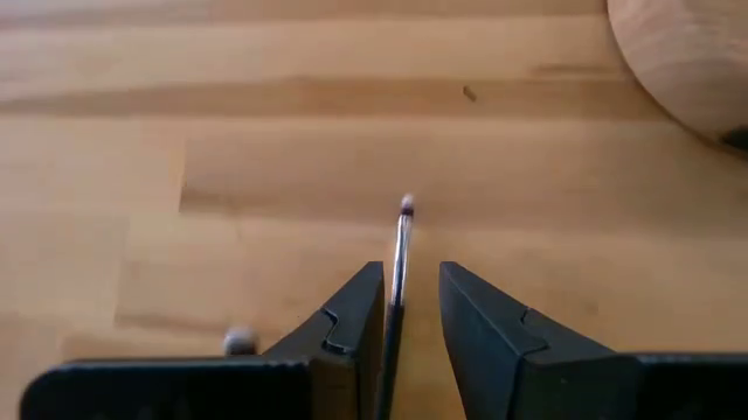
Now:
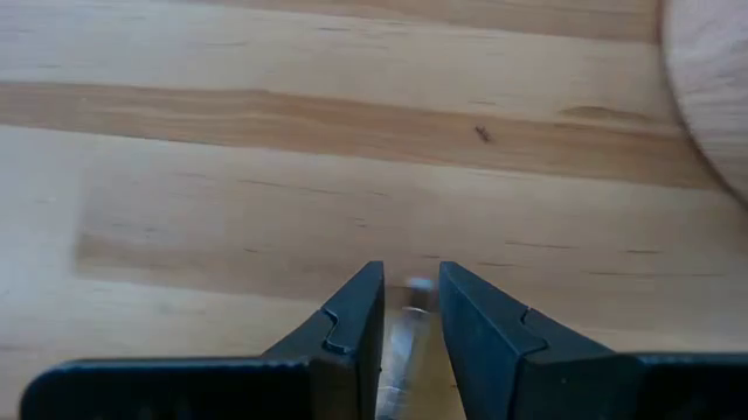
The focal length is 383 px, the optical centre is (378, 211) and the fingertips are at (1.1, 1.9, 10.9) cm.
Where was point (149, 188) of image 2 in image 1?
[228, 151]
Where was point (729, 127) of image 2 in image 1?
[656, 65]
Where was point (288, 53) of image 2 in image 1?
[319, 48]
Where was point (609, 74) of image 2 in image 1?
[565, 40]
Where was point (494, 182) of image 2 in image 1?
[481, 129]
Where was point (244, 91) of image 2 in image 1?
[290, 78]
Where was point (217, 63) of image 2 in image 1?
[270, 60]
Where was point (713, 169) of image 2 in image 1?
[657, 103]
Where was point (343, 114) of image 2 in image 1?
[362, 89]
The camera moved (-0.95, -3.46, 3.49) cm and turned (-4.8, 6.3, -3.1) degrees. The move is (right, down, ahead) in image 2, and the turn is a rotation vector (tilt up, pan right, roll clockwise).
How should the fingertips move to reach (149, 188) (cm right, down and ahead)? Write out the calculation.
In image 1: (228, 151)
Lens distortion: small
Corrected for the turn = (228, 151) rotated by (4.8, -6.3, 3.1) degrees = (178, 104)
Parallax in y = 104 − 188 = -84 px
Pixels from centre = 104 − 211 = -107 px
Depth = (focal length × move down − pixels from centre × move ahead) / parallax = (383 × (-3.46) − (-107) × 3.49) / (-84) = (-1325.18 − (-373.43)) / (-84) = -951.75 / (-84) = 11.3 cm
Right of the camera = (x − centre x) × depth / focal length = (149 − 378) × 11.3 / 383 = -6.8 cm
Down from the camera = (y − centre y) × depth / focal length = (188 − 211) × 11.3 / 383 = -0.7 cm
From the fingertips = (right, down, depth) − fingertips = (-6.8, -0.7, 11.3) − (1.1, 1.9, 10.9) = (-7.9, -2.6, 0.4) cm
Between the fingers? no
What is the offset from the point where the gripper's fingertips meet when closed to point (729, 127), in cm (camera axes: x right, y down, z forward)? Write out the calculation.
In image 1: (656, 65)
Lens distortion: small
Corrected for the turn = (656, 65) rotated by (4.8, -6.3, 3.1) degrees = (612, 53)
Parallax in x = 612 − 729 = -117 px
Pixels from centre = 612 − 378 = 234 px
Depth = (focal length × move right − pixels from centre × move ahead) / parallax = (383 × (-0.95) − 234 × 3.49) / (-117) = (-363.85 − 816.66) / (-117) = -1180.51 / (-117) = 10.1 cm
Right of the camera ≈ 9.4 cm
Down from the camera ≈ -2.3 cm
From the fingertips = (right, down, depth) − fingertips = (9.4, -2.3, 10.1) − (1.1, 1.9, 10.9) = (8.3, -4.2, -0.8) cm
Between the fingers? no
